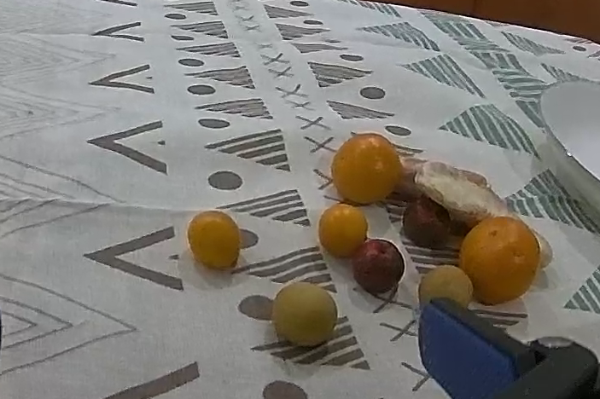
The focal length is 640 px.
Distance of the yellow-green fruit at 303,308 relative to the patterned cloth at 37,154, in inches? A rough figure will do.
Looks like 7 inches.
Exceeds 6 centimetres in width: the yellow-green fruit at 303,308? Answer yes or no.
no
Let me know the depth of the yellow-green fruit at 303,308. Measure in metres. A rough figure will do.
Somewhere near 0.25 metres.
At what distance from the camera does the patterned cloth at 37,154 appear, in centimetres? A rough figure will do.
It's 34 centimetres away.
